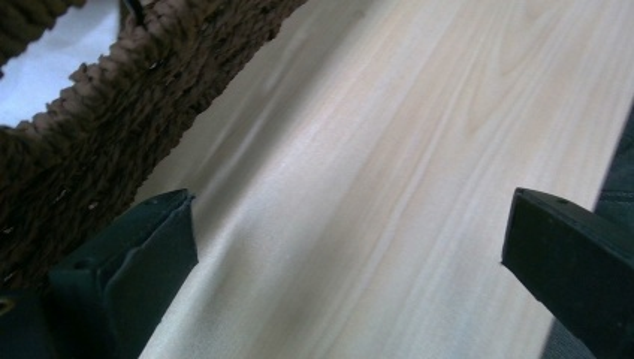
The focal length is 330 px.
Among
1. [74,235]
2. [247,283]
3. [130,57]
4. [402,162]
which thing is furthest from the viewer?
[402,162]

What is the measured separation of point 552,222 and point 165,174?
0.13 metres

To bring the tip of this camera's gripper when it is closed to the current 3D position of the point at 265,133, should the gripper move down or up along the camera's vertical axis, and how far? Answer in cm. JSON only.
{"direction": "up", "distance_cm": 2.8}

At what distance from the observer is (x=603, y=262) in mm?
64

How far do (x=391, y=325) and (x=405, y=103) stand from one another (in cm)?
10.2

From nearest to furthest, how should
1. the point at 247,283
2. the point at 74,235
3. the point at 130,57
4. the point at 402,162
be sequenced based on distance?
1. the point at 130,57
2. the point at 74,235
3. the point at 247,283
4. the point at 402,162

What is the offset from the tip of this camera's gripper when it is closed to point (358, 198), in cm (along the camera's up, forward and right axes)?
(-0.1, 3.2, 0.9)

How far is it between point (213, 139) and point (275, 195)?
0.120 ft

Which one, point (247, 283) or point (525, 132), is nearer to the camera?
point (247, 283)

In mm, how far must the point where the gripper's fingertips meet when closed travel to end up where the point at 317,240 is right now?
33

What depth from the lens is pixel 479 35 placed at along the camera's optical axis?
0.18 m

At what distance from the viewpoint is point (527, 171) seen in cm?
16.1

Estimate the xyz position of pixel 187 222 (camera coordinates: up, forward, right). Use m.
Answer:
(-0.011, 0.084, -0.034)

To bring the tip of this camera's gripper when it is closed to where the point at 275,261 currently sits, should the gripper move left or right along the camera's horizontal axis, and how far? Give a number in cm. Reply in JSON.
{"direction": "left", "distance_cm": 2.7}

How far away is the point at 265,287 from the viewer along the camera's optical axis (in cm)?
13.1

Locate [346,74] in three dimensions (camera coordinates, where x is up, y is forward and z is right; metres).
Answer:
(0.052, 0.159, 0.014)

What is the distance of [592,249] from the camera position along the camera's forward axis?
66mm

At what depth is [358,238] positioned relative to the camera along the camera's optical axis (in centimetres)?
14.1

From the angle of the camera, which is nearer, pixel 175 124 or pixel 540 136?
pixel 175 124

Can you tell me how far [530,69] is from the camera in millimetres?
175

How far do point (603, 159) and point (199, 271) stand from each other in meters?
0.20

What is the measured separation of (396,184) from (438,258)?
3.7 centimetres

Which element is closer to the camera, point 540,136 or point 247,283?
point 247,283

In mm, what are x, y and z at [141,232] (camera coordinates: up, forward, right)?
(-11, 67, -36)

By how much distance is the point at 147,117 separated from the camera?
0.371ft

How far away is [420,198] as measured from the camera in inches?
5.89

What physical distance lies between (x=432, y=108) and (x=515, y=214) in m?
0.09
